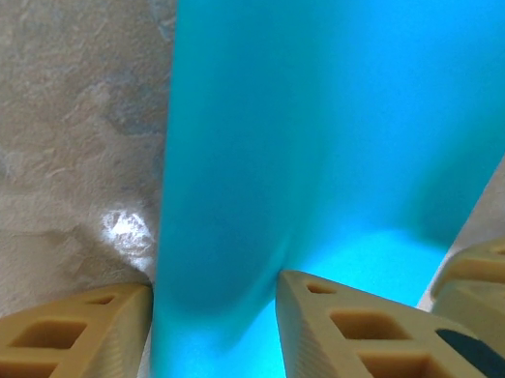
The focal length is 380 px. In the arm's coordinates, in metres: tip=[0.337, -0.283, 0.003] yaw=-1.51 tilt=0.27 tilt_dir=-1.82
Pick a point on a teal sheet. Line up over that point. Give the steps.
Teal sheet: at (342, 109)
Where the gripper would land: (205, 288)
Error right in the picture ≈ 0.028 m
Error up in the picture ≈ 0.045 m
Picture right, in the arm's axes = (cos(yaw), sin(yaw)) = (cos(-1.51), sin(-1.51)) = (0.061, -0.998)
Picture up, in the arm's axes = (-sin(yaw), cos(yaw)) = (0.998, 0.061)
Move = error right · picture right + error up · picture up = 0.028 · (0.061, -0.998) + 0.045 · (0.998, 0.061) = (0.047, -0.025) m
New position = tip + move = (0.337, -0.283) + (0.047, -0.025) = (0.384, -0.308) m
Distance to move = √(0.047² + (-0.025)²) = 0.053 m
Already lined up (within 0.02 m)? 0.053 ≥ 0.02, so no
